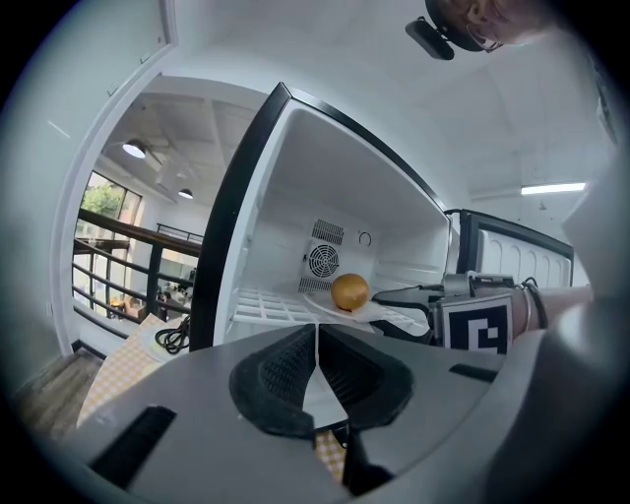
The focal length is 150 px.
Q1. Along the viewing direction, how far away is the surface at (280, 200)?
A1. 32.2cm

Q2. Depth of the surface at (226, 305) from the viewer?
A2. 10.5cm

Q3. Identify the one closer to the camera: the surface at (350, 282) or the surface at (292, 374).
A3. the surface at (292, 374)

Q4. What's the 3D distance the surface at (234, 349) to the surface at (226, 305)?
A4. 5.0cm

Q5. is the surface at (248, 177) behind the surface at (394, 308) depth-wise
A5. no

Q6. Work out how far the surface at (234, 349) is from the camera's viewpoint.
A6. 6.4cm

